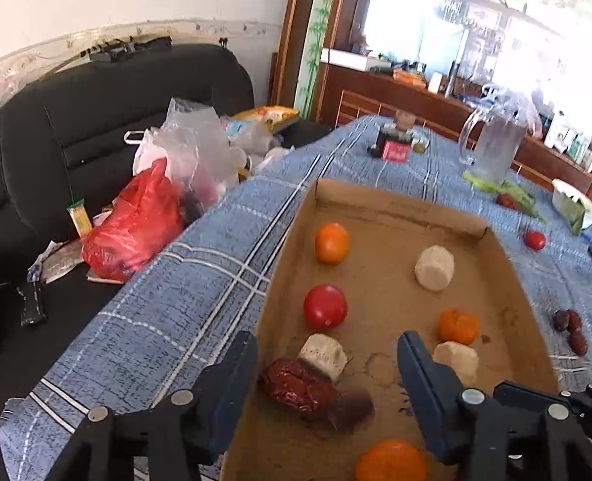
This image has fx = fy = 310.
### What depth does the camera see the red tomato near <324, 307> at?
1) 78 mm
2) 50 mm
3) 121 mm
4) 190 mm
4

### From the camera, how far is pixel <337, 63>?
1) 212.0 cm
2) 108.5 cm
2

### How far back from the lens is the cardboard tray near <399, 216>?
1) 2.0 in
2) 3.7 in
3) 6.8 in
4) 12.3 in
4

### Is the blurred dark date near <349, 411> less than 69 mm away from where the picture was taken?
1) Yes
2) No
2

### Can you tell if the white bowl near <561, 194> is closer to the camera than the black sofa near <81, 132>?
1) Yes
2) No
1

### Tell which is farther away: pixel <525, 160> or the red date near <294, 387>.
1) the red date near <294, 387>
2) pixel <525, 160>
2

